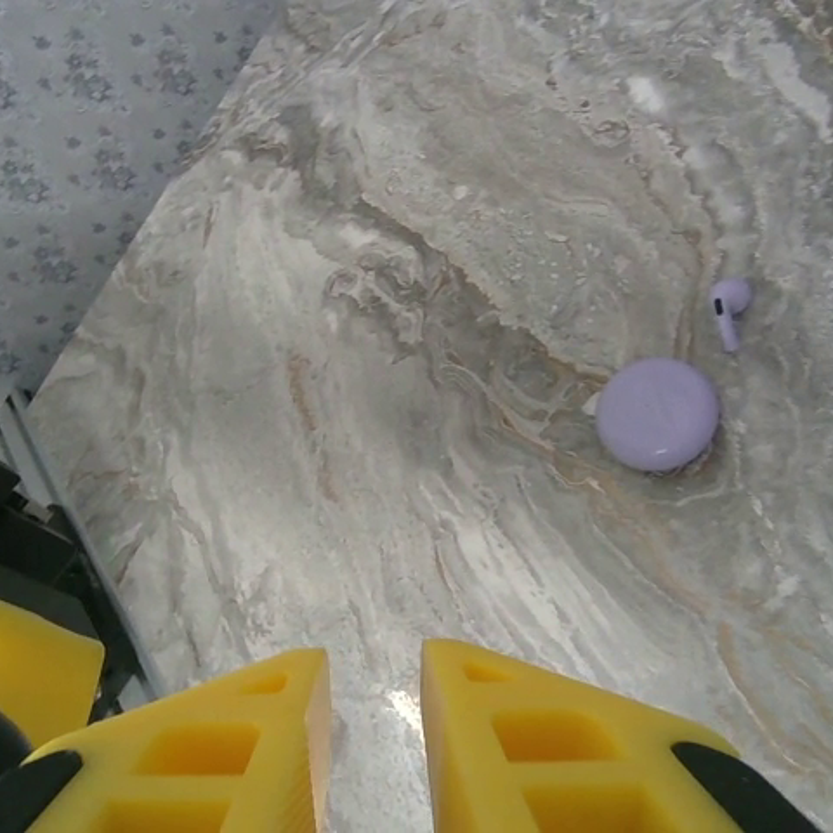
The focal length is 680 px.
Input: how wide the pale lavender disc located at [656, 413] is, in centimeters? Leave out the unit.
Output: 4.9
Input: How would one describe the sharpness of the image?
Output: The image is somewhat soft, with fine details slightly blurred.
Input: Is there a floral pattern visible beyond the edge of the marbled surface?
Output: Yes, a floral pattern is visible beyond the edge of the marbled surface.
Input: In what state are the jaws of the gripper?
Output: Open, with a gap between them
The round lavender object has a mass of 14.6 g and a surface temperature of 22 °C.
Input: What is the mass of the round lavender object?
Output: The mass of the round lavender object is 14.6 g.
